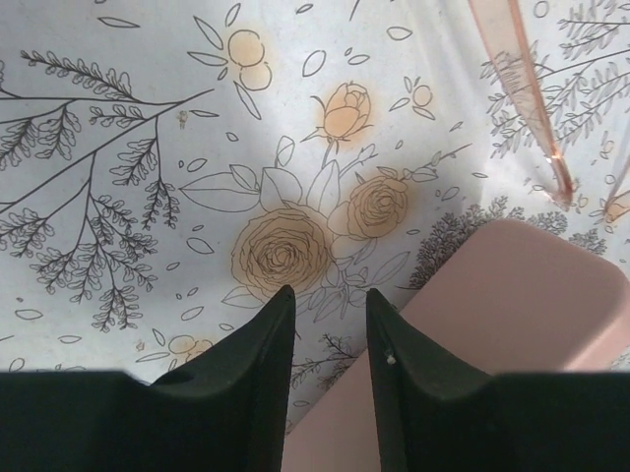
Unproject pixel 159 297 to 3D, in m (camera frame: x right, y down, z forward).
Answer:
(-0.054, 0.022, 0.150)

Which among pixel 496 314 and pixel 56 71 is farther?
pixel 496 314

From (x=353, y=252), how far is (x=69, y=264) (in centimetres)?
9.9

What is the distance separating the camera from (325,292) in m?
0.174

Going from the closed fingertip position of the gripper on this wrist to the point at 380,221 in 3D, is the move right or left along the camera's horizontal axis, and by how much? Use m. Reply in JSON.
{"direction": "right", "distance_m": 0.020}

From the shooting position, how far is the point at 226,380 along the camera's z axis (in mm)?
72

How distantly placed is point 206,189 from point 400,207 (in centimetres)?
7.5

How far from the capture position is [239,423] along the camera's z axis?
2.49 inches

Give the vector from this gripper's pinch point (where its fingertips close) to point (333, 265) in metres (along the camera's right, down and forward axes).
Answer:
(0.001, -0.009, 0.020)

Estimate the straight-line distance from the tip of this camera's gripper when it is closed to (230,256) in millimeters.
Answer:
38

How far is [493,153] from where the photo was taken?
0.564ft

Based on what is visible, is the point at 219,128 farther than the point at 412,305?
No

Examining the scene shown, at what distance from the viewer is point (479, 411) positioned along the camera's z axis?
0.136 ft

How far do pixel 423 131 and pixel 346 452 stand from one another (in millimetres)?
122

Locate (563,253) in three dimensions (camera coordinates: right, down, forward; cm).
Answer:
(7.9, 0.5, 13.0)

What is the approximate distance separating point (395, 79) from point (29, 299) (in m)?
0.138

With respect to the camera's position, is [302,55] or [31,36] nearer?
[31,36]

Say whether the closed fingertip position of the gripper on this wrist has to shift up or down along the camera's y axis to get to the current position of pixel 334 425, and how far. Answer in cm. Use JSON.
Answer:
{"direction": "down", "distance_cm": 5.5}

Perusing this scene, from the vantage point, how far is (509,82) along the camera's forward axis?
0.159 meters

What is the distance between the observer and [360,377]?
16.9 cm

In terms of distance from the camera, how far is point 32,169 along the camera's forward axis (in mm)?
121

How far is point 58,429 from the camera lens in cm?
3.2

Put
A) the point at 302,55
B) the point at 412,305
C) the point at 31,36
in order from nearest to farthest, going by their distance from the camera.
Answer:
1. the point at 31,36
2. the point at 302,55
3. the point at 412,305

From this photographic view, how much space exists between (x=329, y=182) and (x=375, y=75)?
1.55 inches

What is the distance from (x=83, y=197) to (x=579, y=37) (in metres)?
0.188

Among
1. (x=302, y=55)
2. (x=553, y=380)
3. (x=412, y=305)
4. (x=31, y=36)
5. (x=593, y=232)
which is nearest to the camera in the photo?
(x=553, y=380)

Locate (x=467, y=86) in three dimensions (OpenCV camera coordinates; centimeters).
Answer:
(5.6, -5.6, 15.4)
